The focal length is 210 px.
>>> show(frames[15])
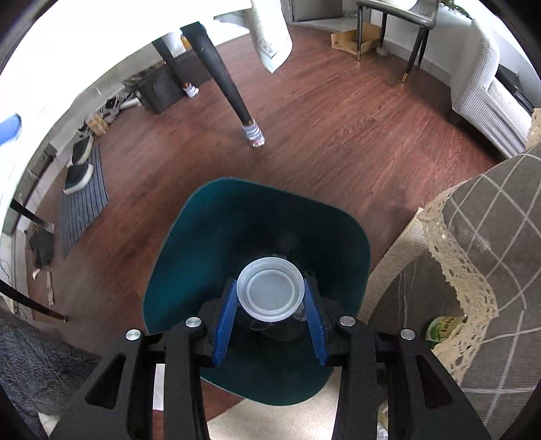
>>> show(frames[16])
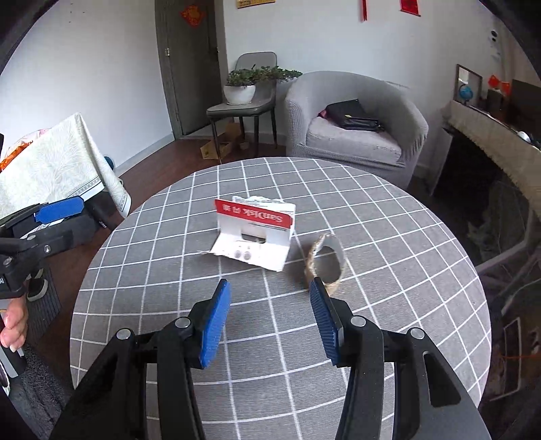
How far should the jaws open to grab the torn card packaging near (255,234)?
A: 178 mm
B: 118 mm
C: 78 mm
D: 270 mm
C
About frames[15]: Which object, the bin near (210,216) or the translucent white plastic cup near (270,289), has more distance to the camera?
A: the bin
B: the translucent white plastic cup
A
